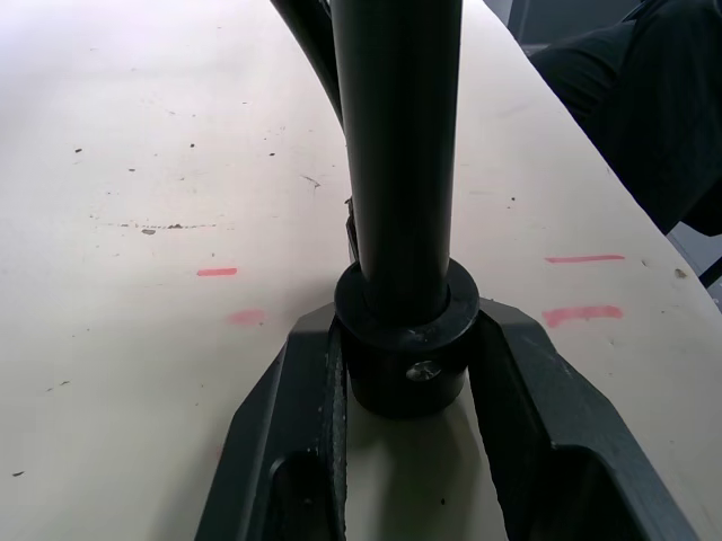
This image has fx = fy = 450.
1. between the point at (190, 419) and the point at (152, 216) which is further from camera
The point at (152, 216)
2. quick check: the point at (417, 497) or the point at (216, 187) closer to cam?
The point at (417, 497)
3. So how far away from us is the point at (445, 215) in this picture? Give it in inches.
2.8 inches
4. Give the 3D distance separating the point at (190, 419) and the point at (152, 216). Give it in inches.
3.0 inches
5. Give the depth of the point at (572, 373) relative to the camera. Give it in inches.
2.6 inches
6. Depth estimate for the point at (379, 520), please. Give it in inches.
3.2 inches
7. How far from the point at (216, 187) is the point at (379, 520)? Give it in inches.
4.6 inches
8. Roughly how far is the point at (445, 215) from the point at (417, 497) in the actual scene? Give it in inches.
2.1 inches
